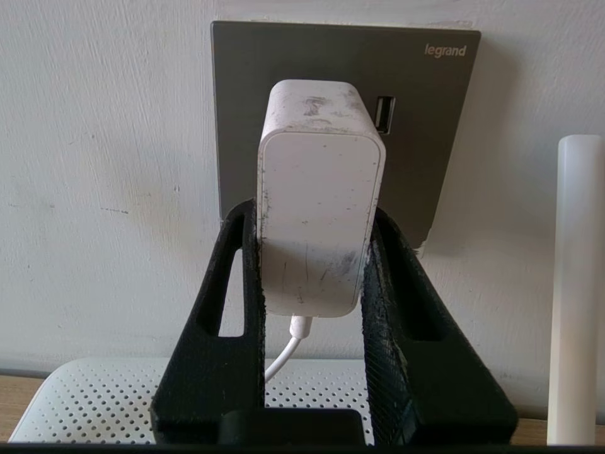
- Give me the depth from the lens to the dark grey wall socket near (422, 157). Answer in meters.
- around 0.165 meters
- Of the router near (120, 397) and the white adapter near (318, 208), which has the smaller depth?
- the white adapter
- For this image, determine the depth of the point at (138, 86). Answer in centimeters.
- around 16.2 centimeters
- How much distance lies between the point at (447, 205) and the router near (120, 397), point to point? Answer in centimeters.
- around 18.1 centimeters
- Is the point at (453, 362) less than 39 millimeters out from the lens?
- no
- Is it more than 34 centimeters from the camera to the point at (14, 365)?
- no
